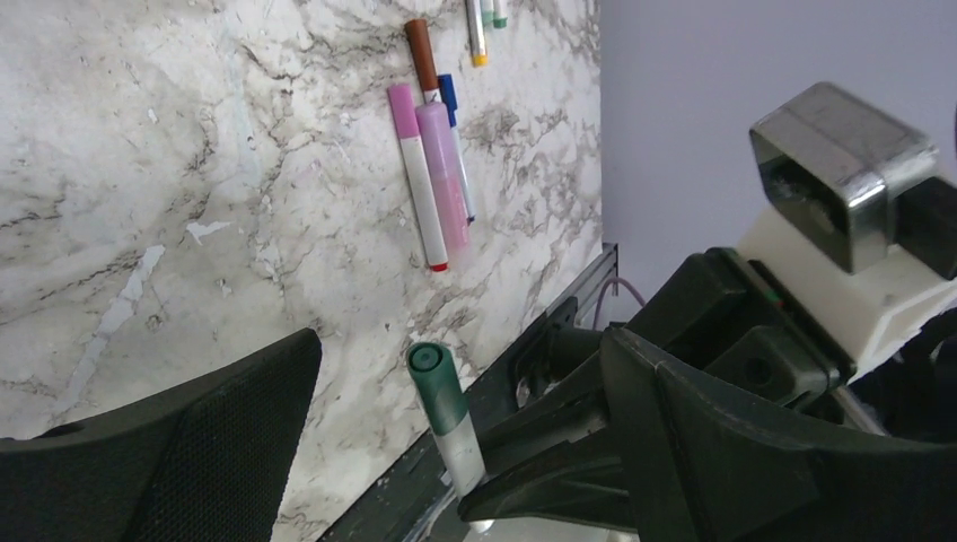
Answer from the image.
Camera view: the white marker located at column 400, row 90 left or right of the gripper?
left
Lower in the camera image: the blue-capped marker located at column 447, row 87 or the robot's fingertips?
the robot's fingertips
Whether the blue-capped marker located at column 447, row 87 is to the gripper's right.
nope
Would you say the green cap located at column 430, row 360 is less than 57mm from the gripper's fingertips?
yep
